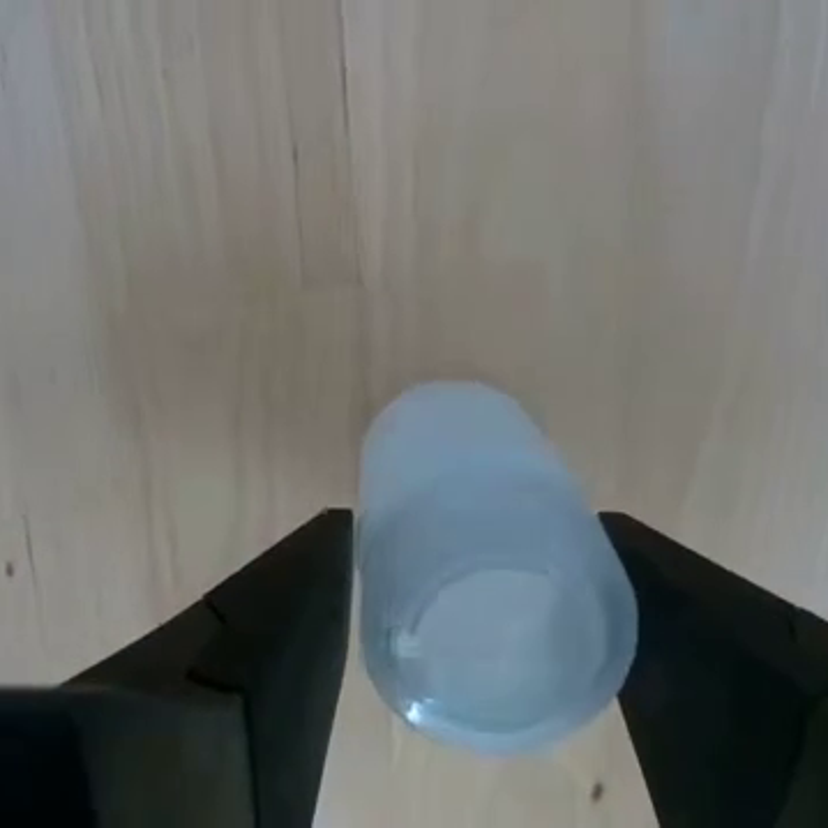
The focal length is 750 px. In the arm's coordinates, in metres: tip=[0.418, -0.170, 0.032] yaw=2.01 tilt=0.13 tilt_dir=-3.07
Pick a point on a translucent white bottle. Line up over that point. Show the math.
Translucent white bottle: pixel (483, 563)
Going straight down, the gripper lands at: (477, 550)
Gap right in the image ≈ -0.002 m
Gap up in the image ≈ 0.009 m
Image right, in the arm's axes = (cos(yaw), sin(yaw)) = (cos(2.01), sin(2.01)) = (-0.425, 0.905)
Image up, in the arm's axes = (-sin(yaw), cos(yaw)) = (-0.905, -0.425)
Move = gap right × image right + gap up × image up = -0.002 × (-0.425, 0.905) + 0.009 × (-0.905, -0.425) = (-0.007, -0.006) m
New position = tip + move = (0.418, -0.170) + (-0.007, -0.006) = (0.411, -0.176) m
Distance to move = √((-0.007)² + (-0.006)²) = 0.009 m
Lined up already (within 0.02 m)? 0.009 < 0.02, so yes
